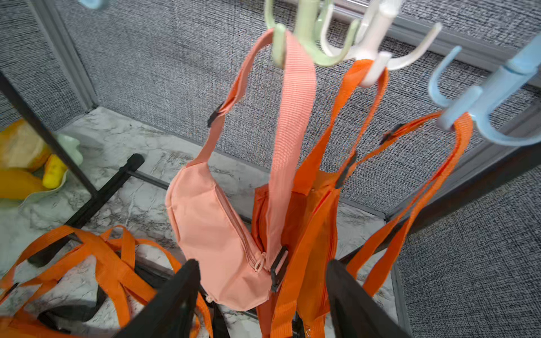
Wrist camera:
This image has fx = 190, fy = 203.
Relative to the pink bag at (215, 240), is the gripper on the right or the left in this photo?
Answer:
right
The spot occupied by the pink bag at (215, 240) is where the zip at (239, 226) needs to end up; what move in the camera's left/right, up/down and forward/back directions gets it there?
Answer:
left: 4.1 centimetres, down: 2.2 centimetres, forward: 0.0 centimetres
